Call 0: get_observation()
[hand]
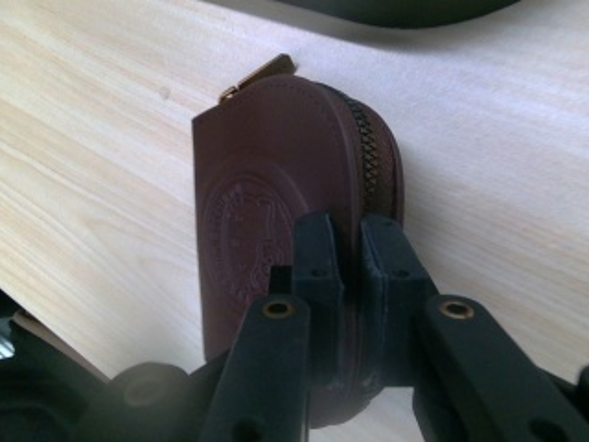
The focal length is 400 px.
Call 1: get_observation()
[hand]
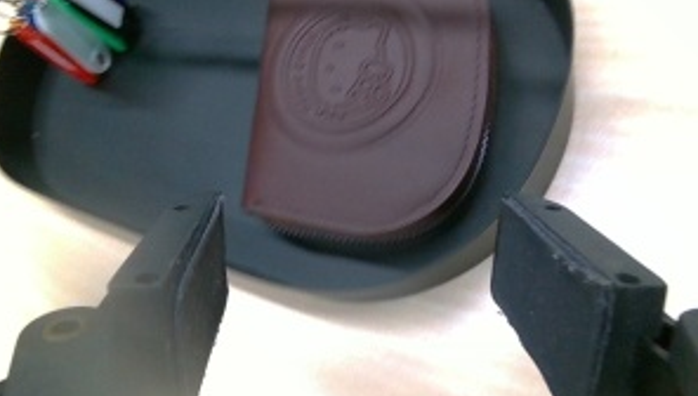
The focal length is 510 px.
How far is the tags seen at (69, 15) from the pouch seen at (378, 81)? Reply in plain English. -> It comes to 17 centimeters.
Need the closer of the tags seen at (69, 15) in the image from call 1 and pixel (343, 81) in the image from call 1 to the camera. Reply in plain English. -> Pixel (343, 81) in the image from call 1 is closer to the camera.
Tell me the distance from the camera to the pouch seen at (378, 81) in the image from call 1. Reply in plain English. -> It's roughly 17 centimeters from the lens.
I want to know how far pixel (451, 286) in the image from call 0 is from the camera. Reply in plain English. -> Around 14 centimeters.
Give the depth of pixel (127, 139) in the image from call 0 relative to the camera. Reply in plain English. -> Pixel (127, 139) in the image from call 0 sits about 20 centimeters away.
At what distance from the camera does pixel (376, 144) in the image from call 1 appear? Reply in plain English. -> Estimated at 17 centimeters.
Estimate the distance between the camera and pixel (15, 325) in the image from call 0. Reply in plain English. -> Close to 34 centimeters.
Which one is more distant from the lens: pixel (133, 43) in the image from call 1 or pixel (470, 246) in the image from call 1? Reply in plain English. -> Pixel (133, 43) in the image from call 1 is the more distant one.
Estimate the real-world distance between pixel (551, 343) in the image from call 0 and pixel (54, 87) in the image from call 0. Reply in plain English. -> I'd say 26 centimeters.
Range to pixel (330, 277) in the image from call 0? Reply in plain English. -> That's 8 centimeters.
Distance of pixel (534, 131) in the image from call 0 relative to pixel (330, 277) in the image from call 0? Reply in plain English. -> Around 10 centimeters.
